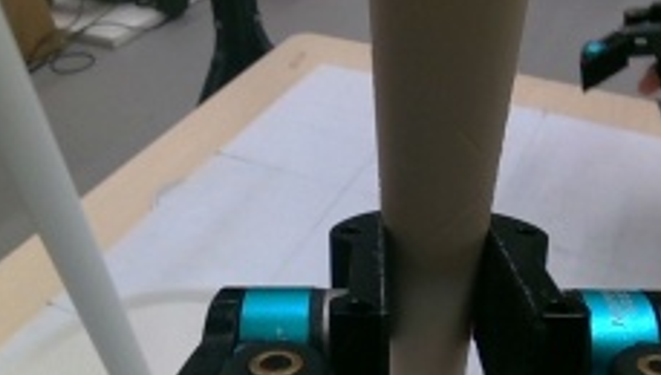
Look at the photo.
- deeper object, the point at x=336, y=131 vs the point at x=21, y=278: point at x=336, y=131
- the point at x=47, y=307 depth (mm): 439
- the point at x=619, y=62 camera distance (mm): 419
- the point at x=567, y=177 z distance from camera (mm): 536
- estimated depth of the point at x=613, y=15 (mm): 2370
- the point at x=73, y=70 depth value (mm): 2148
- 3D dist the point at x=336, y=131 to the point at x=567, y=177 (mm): 216
